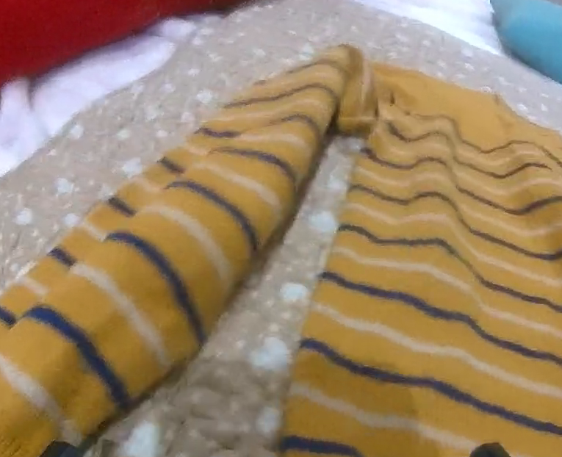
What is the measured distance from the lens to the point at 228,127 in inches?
10.42

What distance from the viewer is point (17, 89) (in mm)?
287

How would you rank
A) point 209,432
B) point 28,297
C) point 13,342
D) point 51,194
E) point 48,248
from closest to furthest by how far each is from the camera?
point 13,342 < point 209,432 < point 28,297 < point 48,248 < point 51,194

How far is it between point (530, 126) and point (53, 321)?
0.437m

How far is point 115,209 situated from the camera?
0.205m

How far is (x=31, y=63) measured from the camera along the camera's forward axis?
0.300 metres

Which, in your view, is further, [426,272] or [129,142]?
[129,142]

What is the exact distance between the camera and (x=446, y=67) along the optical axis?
0.484m

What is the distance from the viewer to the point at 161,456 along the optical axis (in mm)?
127

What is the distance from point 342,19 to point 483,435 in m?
0.497

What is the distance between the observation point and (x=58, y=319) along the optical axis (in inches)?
4.74

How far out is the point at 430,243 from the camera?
216 mm

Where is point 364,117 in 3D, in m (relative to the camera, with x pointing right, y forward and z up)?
(0.054, 0.293, 0.075)

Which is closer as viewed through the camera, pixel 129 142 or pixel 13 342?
pixel 13 342

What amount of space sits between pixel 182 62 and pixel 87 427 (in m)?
0.301

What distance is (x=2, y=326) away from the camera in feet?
0.472

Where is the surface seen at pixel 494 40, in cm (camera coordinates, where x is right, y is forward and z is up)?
(40.9, 76.4, 38.7)

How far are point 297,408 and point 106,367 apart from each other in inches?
2.49

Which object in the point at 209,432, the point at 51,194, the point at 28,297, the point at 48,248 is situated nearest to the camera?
the point at 209,432

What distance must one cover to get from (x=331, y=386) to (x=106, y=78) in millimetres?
295

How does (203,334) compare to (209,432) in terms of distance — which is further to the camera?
(203,334)

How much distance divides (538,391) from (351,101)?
21.2 cm

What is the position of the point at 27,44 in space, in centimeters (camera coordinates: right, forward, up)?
(-18.7, 28.5, 14.9)
